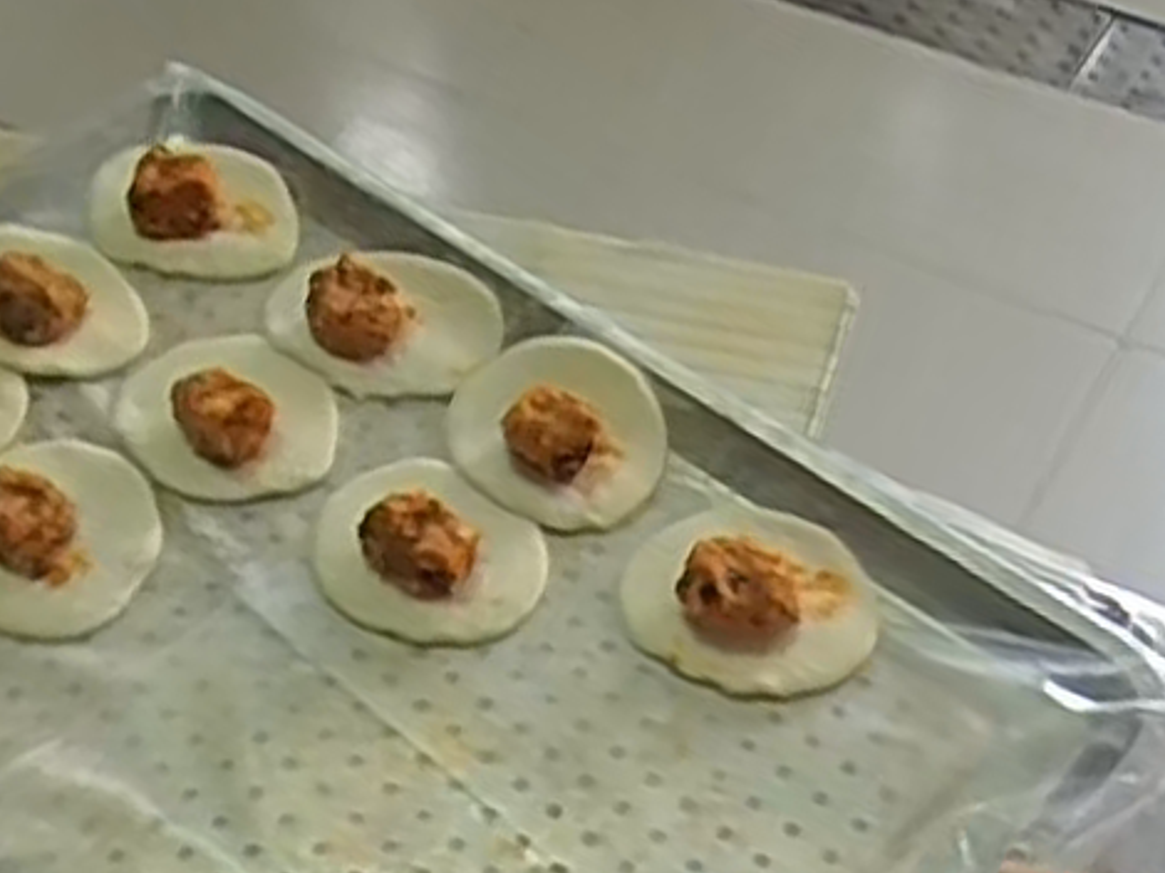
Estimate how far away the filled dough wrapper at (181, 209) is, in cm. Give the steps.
Edges: (88, 196), (299, 230)
Real span ≈ 10.0 cm
Apparent span = √((299 − 88)² + (230 − 196)²) = 214 px
Focal length ≈ 1640 px
Distance = focal length × real span / apparent span = 1640 × 10.0 / 214 = 76.6 cm
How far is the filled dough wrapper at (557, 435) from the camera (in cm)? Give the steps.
Edges: (445, 434), (667, 434)
Real span ≈ 9.3 cm
Apparent span = 667 − 445 = 222 px
Distance = focal length × real span / apparent span = 1640 × 9.3 / 222 = 68.7 cm
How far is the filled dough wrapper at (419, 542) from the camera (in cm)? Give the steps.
Edges: (310, 552), (549, 552)
Real span ≈ 9.5 cm
Apparent span = 549 − 310 = 239 px
Distance = focal length × real span / apparent span = 1640 × 9.5 / 239 = 65.2 cm
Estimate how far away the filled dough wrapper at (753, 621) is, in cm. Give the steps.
Edges: (618, 597), (877, 599)
Real span ≈ 10.1 cm
Apparent span = √((877 − 618)² + (599 − 597)²) = 259 px
Distance = focal length × real span / apparent span = 1640 × 10.1 / 259 = 64.0 cm
